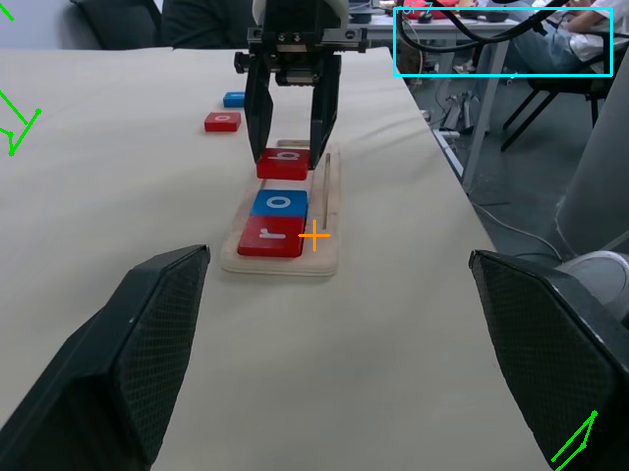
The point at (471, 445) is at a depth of 11 centimetres.
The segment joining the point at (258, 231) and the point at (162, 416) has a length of 13 centimetres.
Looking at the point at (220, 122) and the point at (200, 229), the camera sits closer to the point at (200, 229).
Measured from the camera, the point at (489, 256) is 9 centimetres away.
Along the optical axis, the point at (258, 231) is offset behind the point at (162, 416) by 12 centimetres.
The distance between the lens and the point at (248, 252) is 19 centimetres.
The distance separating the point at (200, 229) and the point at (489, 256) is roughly 17 centimetres.
